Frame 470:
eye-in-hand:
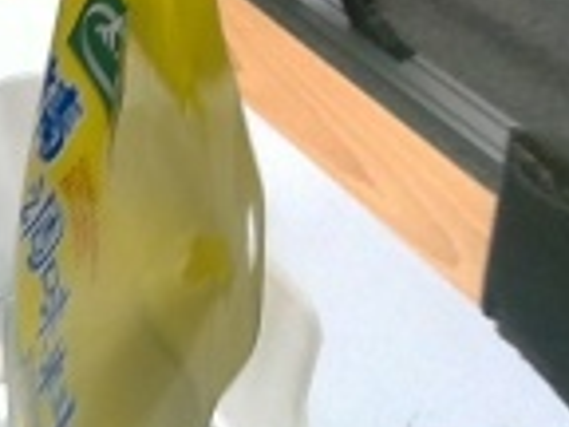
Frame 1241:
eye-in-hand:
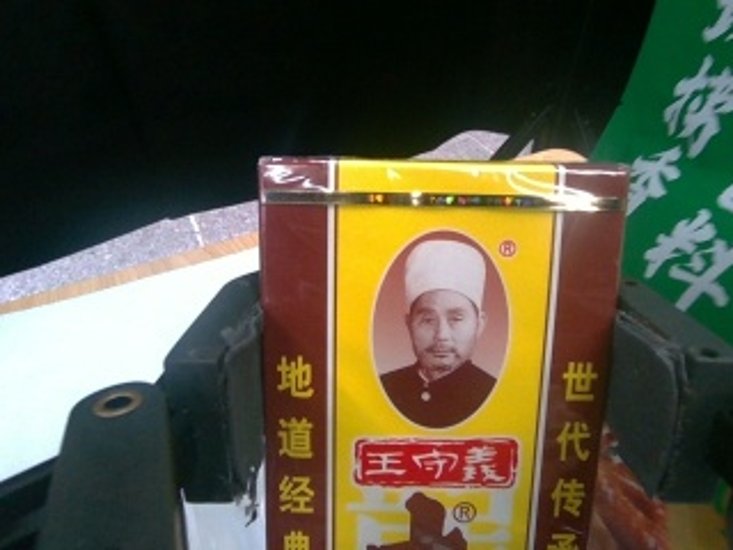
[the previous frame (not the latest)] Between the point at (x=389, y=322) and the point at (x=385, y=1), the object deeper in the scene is the point at (x=385, y=1).
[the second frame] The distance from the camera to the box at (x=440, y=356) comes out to 3.3 in.
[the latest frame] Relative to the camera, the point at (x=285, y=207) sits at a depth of 3.2 in.
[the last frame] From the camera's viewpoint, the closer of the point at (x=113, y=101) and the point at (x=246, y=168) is the point at (x=113, y=101).
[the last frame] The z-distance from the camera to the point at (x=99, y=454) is 2.2 in.
